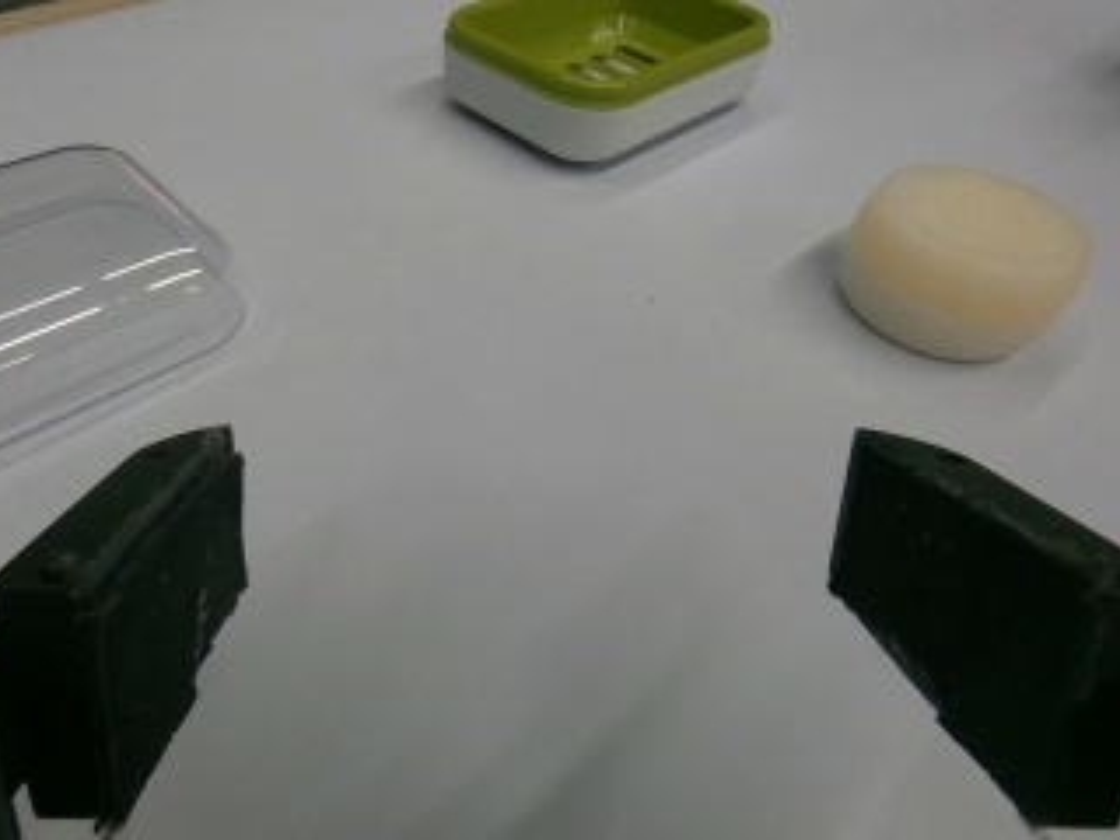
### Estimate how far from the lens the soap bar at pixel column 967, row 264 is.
Roughly 22.1 centimeters.

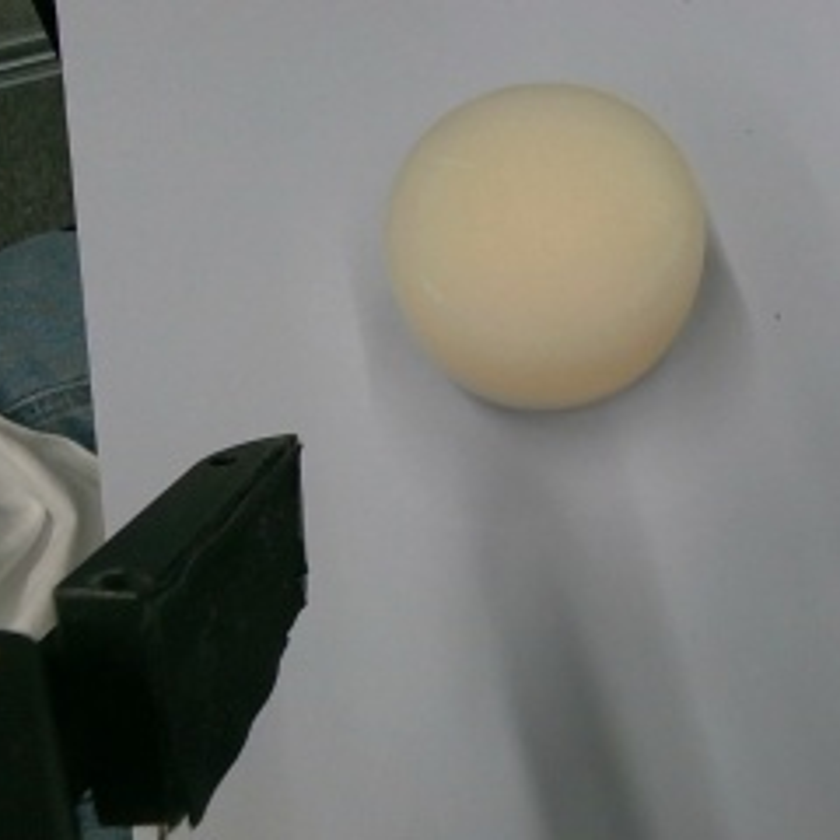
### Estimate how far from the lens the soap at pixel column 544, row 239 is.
Roughly 14.1 centimeters.

